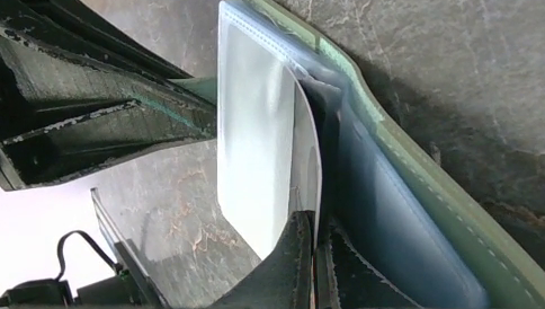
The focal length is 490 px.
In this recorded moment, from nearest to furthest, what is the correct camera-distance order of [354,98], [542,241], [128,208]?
[542,241]
[354,98]
[128,208]

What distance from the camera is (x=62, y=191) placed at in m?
0.834

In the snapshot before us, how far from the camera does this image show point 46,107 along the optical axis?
0.624ft

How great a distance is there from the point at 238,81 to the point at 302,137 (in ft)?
0.151

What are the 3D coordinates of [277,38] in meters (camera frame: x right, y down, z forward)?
(0.002, -0.035, 0.151)

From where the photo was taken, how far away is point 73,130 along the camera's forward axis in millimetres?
200

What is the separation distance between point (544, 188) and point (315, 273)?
0.047 m

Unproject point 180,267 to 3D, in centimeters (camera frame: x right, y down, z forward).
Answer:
(-7.0, 8.8, 38.6)

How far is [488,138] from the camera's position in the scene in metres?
0.096

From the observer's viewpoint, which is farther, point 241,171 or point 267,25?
point 241,171

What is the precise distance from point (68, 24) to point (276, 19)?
3.14 inches

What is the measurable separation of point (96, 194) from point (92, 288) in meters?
0.266

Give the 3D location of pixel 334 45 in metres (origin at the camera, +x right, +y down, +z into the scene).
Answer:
(0.017, -0.030, 0.133)

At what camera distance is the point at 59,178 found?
0.656 ft

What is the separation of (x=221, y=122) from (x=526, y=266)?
0.435ft

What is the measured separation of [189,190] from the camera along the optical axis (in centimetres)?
30.4

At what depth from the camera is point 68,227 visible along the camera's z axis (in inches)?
33.36

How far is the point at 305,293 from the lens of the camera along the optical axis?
3.36 inches

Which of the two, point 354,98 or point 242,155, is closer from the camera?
point 354,98

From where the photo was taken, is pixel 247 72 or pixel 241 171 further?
pixel 241 171

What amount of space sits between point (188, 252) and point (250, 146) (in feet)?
0.622

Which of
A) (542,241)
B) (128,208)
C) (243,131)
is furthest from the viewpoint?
(128,208)

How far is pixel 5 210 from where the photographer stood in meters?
0.799
